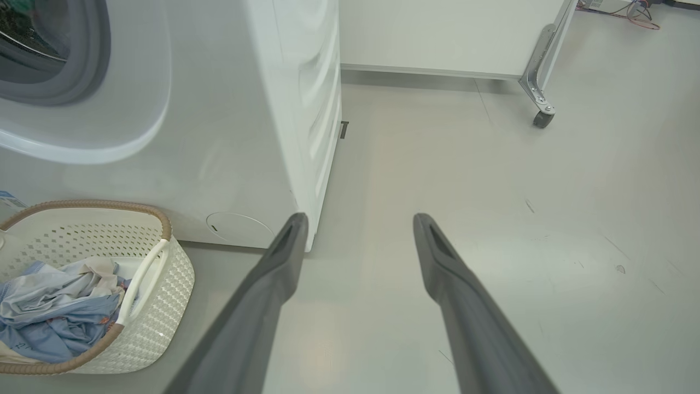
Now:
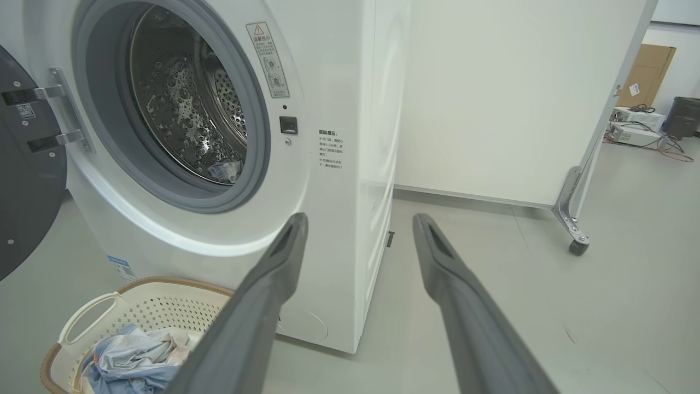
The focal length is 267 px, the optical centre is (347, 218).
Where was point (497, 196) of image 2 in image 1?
[462, 68]
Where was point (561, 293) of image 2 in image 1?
[523, 167]
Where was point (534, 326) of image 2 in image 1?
[494, 203]
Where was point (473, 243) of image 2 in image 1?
[435, 125]
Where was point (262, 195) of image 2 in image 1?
[120, 53]
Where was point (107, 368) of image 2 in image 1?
[12, 314]
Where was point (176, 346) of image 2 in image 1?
[100, 276]
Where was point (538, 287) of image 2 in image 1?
[501, 164]
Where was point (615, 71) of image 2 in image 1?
out of view
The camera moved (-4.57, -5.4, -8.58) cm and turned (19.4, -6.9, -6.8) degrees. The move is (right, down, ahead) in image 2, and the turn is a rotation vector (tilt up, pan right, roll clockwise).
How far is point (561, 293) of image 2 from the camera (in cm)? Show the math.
In image 1: (523, 167)
Lens distortion: too large to triangulate
Depth ≈ 72.3 cm
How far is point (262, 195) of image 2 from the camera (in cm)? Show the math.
In image 1: (120, 53)
Lens distortion: too large to triangulate
Depth ≈ 41.3 cm
